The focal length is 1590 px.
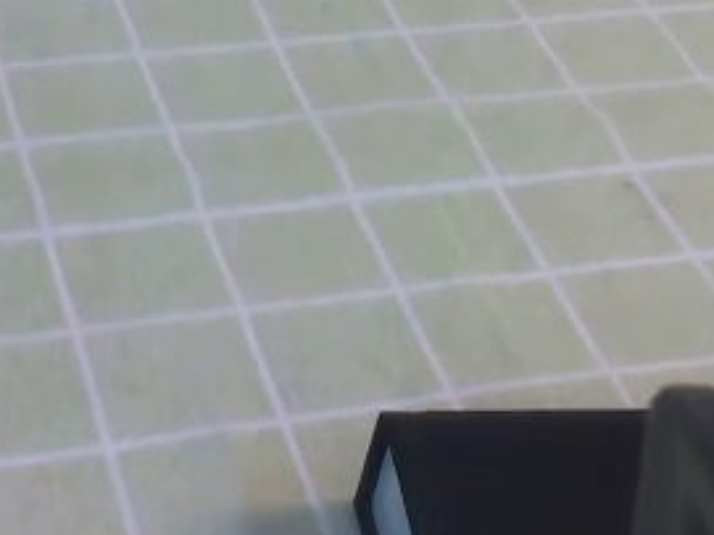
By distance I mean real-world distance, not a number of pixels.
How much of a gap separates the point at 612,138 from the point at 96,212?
17.4 cm

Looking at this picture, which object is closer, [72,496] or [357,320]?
[72,496]

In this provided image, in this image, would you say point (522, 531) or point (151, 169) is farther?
point (151, 169)

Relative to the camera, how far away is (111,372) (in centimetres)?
42.4

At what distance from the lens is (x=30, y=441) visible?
403 millimetres

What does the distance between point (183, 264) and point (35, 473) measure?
0.09 metres

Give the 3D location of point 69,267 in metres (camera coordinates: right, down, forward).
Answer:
(-0.082, 0.000, 0.449)

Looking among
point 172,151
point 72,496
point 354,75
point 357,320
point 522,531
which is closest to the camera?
point 522,531

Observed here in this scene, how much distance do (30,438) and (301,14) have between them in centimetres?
21.0

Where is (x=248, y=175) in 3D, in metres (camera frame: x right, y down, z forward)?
(-0.033, -0.028, 0.488)

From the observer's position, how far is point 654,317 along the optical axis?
474mm

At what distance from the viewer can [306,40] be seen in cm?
54.2

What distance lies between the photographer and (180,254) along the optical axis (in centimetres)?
46.0

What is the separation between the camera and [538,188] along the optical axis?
0.51 metres

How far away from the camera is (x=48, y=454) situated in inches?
15.81

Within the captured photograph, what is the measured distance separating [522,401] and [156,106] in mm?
152

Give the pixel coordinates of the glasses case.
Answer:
(504, 533)

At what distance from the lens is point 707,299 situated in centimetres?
48.3
